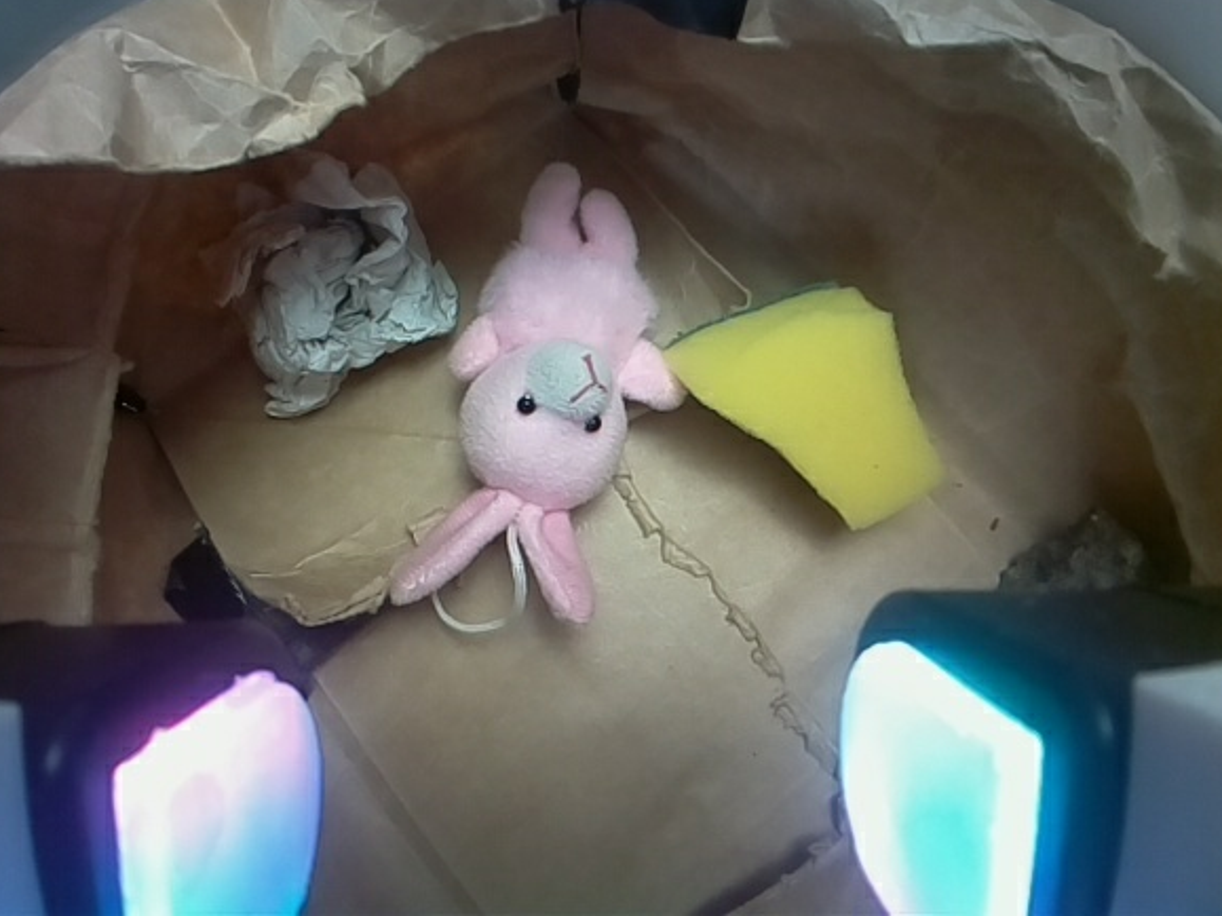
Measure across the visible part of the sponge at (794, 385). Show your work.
Real size ~ 5.0 cm
Opposite edges: (768, 307), (838, 512)
Size in pixels = sqrt((838 - 768)**2 + (512 - 307)**2) = 217 px
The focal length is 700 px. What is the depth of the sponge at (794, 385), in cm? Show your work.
Distance from the camera = focal length * real size / size in pixels = 700 * 5.0 / 217 = 16.1 cm
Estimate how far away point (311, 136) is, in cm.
10.5
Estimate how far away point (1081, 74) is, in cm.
10.4
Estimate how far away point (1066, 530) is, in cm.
16.5
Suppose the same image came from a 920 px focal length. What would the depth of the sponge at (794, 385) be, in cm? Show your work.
Distance from the camera = focal length * real size / size in pixels = 920 * 5.0 / 217 = 21.2 cm
